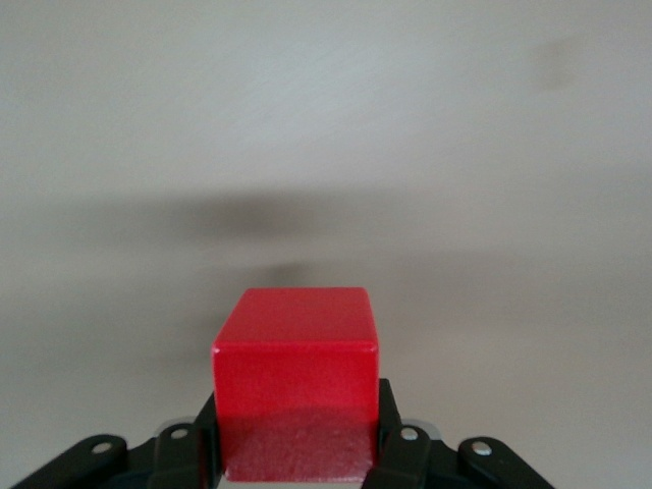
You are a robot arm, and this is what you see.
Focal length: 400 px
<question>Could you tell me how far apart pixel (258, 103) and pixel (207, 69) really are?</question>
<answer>About 33 mm.</answer>
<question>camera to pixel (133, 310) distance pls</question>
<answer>About 252 mm.</answer>
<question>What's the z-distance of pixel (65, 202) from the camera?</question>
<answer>About 231 mm.</answer>
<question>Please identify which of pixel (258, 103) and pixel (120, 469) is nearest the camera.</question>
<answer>Pixel (120, 469).</answer>
